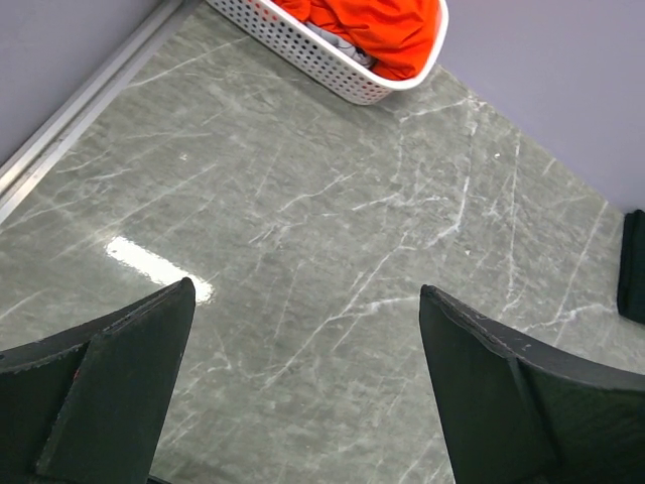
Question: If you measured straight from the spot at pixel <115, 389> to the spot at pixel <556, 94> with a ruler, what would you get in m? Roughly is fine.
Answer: 0.75

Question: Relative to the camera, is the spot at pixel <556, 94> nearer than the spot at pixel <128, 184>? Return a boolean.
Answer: False

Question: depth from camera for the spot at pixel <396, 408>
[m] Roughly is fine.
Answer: 0.49

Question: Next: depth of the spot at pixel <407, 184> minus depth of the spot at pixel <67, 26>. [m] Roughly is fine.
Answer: 0.20

